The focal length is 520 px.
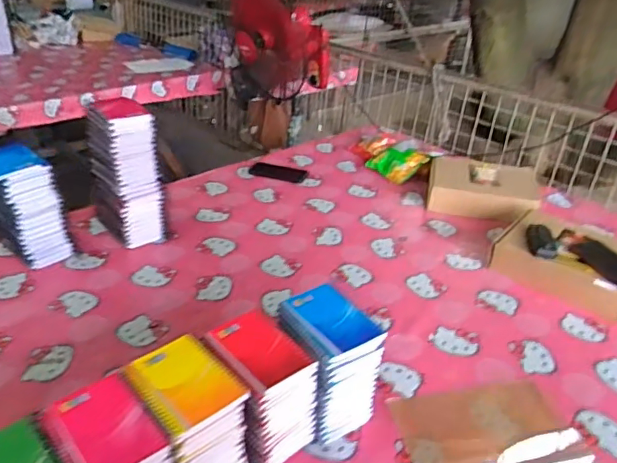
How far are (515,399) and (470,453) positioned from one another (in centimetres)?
12.3

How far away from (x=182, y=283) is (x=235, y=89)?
1686mm

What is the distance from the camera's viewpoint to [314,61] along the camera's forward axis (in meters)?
2.176

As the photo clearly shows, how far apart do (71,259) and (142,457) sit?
680 millimetres

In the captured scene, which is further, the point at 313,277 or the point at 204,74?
the point at 204,74

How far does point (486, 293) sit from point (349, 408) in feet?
1.548

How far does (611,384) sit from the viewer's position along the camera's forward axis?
88.4 cm

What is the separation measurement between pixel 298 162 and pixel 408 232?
483 mm

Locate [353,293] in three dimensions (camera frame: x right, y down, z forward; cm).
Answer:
(9.2, 12.6, 107.1)

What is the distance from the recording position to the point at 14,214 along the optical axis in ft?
3.281

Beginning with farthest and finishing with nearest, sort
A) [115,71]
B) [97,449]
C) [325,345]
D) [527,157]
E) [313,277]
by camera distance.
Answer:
[115,71], [527,157], [313,277], [325,345], [97,449]

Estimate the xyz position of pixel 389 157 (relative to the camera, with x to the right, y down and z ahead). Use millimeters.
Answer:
(245, -224, 1607)

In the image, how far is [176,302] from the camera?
1.004m

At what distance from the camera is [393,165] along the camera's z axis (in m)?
1.570

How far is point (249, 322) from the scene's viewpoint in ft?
2.369

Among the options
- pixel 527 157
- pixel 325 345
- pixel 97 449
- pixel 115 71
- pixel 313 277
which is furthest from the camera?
pixel 115 71

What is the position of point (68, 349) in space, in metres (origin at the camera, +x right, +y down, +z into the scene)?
(-0.405, 0.200, 0.877)

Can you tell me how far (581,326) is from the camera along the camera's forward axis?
1.003 m

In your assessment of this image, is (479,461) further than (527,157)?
No

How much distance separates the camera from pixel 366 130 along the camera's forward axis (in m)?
1.929

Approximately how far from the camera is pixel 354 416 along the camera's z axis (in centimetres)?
75.1

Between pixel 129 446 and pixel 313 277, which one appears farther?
pixel 313 277

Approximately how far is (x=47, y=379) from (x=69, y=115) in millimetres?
1569
